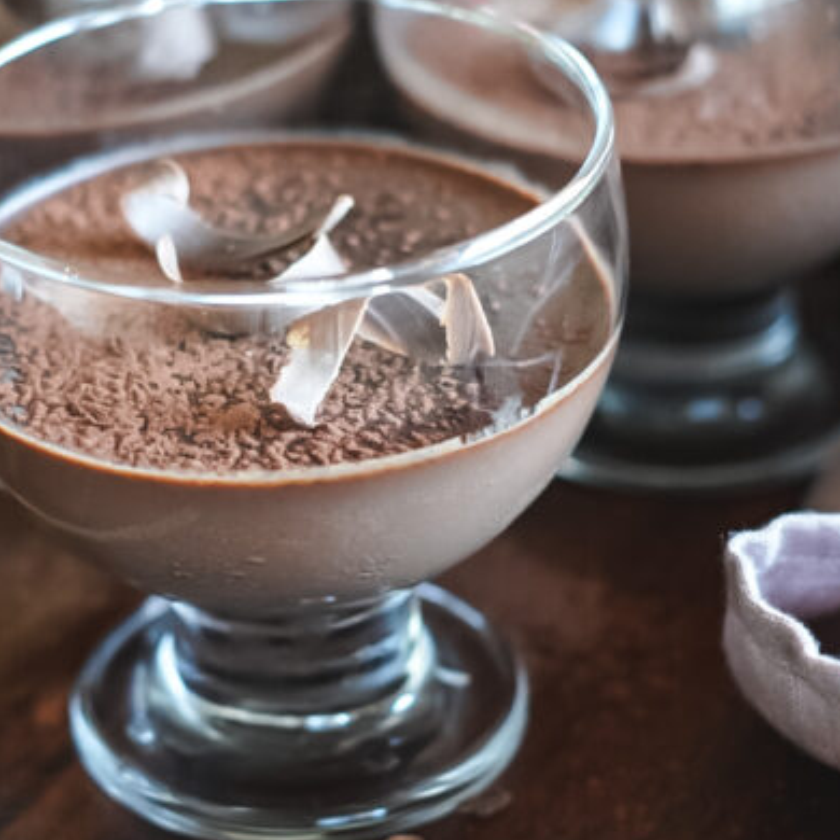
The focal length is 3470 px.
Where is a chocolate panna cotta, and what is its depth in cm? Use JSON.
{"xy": [207, 375], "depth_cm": 43.6}
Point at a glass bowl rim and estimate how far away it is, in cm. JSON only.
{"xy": [311, 285], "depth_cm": 42.4}
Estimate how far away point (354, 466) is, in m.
0.427
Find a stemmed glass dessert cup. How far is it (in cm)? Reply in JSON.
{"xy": [278, 378], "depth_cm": 43.3}
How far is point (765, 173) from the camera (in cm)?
51.5
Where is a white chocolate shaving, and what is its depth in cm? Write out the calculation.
Location: (216, 242)
Endpoints: (123, 212), (339, 257)
Span in the image = sqrt((339 - 123)^2 + (257 - 212)^2) = 221 px
Physical span: about 3.0 cm
Depth = focal length * physical span / span in the image = 3470 * 3.0 / 221 = 47.1 cm
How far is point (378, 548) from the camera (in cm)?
44.1
